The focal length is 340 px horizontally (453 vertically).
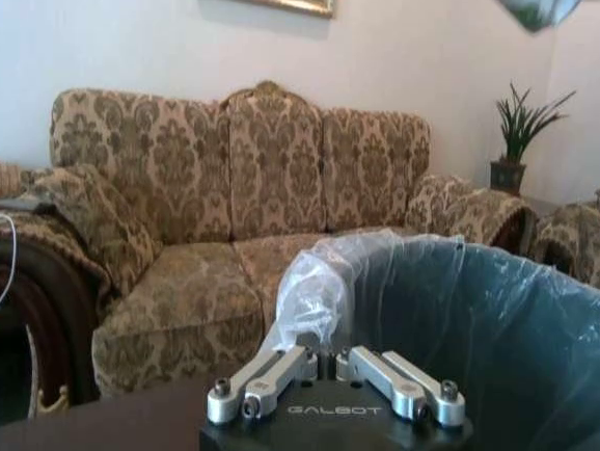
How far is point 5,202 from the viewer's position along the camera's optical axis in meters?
1.065

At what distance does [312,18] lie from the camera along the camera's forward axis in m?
2.059

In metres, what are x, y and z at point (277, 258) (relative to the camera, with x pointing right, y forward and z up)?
(-0.096, 1.476, -0.107)

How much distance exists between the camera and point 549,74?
294.5 cm

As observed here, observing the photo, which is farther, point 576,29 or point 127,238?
point 576,29

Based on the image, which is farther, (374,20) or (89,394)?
(374,20)

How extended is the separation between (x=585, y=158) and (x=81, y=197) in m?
3.522

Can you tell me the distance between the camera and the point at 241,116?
1737 millimetres

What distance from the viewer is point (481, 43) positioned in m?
2.579

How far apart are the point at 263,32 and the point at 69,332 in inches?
59.60

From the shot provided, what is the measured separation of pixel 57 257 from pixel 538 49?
352.8cm

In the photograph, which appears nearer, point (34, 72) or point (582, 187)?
point (34, 72)

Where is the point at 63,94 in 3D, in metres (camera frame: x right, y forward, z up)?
(-0.998, 1.438, 0.416)

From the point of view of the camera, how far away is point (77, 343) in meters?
1.013

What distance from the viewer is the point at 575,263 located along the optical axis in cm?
148.3

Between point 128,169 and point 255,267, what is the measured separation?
2.180 feet

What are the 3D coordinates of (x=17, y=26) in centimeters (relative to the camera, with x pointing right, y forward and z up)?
(-127.2, 154.2, 67.0)

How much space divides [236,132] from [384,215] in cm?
94.2

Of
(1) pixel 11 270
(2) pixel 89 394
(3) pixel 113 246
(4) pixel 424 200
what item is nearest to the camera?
(1) pixel 11 270

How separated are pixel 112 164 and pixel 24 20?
659 mm

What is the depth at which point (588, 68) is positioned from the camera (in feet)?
8.859

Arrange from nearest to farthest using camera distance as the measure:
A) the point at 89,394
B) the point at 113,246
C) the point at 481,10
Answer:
the point at 89,394
the point at 113,246
the point at 481,10

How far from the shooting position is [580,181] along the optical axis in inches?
110.02
